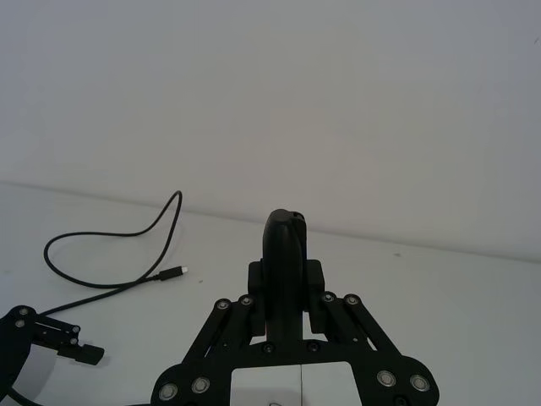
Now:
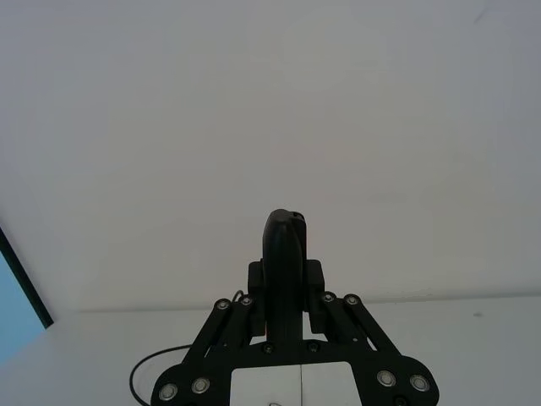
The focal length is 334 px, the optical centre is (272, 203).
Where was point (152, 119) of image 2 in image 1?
out of view
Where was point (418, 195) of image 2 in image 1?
[380, 130]
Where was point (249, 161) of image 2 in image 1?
[228, 48]
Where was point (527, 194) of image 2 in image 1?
[471, 153]
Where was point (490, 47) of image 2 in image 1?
out of view
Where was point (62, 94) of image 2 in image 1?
out of view
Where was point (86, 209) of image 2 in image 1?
[32, 53]
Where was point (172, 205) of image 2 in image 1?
[133, 75]
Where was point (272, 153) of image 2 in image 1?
[254, 46]
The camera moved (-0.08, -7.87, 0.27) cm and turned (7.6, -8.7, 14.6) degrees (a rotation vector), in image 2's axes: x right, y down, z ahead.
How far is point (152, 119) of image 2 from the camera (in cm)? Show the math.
Same point in image 1: out of view, so can't triangulate
Depth ≈ 48.9 cm
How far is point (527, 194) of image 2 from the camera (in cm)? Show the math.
Same point in image 1: (471, 153)
Lens distortion: small
Corrected for the turn = (471, 153) rotated by (-7.6, 8.7, -14.6) degrees = (525, 135)
Shift in y = 135 − 194 = -59 px
Pixels from centre = 135 − 203 = -68 px
Depth = (focal length × move down − pixels from centre × move ahead) ÷ shift = (334 × (-7.87) − (-68) × 0.27) ÷ (-59) = (-2628.58 − (-18.36)) ÷ (-59) = -2610.22 ÷ (-59) = 44.2 cm
